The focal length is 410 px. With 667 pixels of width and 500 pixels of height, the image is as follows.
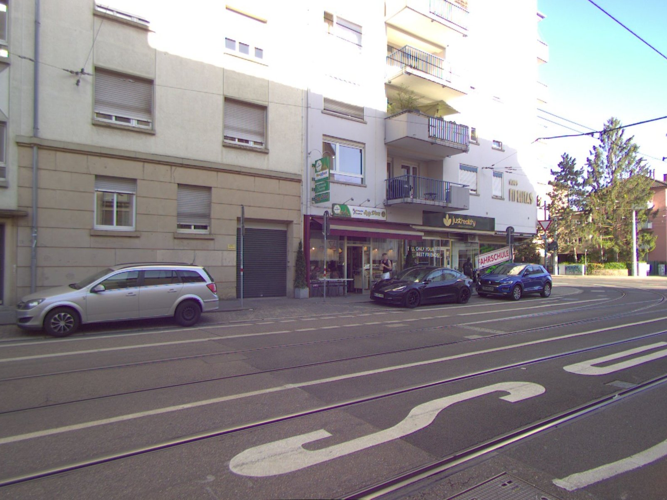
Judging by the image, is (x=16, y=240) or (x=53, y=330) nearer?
(x=53, y=330)

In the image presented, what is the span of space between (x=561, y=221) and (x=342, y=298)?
192 feet

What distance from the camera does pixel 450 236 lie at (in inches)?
936

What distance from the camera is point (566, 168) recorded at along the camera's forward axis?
192 feet

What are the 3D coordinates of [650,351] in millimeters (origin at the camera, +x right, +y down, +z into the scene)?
(5193, 1605, 6915)

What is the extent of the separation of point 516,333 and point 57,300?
9.56m

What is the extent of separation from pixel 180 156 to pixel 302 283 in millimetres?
6324

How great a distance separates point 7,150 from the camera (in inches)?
438

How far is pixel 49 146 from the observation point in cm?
1165

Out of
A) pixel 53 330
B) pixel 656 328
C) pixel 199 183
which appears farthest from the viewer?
pixel 199 183

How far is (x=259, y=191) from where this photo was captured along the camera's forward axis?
15.6 m

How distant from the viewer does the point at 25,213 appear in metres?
11.3

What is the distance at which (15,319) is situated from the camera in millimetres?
8388

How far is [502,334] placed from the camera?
27.2 ft

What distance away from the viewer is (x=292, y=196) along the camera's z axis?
1639 centimetres

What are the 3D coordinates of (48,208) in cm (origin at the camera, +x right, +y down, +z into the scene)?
(-827, -117, 1162)

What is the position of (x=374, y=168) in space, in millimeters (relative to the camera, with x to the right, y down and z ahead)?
(1897, -3593, 18996)

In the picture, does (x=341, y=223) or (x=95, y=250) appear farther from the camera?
(x=341, y=223)

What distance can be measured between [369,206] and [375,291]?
499 centimetres

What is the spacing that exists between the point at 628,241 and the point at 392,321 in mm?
57034

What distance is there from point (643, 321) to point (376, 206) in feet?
36.0

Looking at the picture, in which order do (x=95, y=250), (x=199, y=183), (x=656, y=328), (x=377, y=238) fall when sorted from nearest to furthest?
(x=656, y=328) < (x=95, y=250) < (x=199, y=183) < (x=377, y=238)

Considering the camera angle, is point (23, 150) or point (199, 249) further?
point (199, 249)
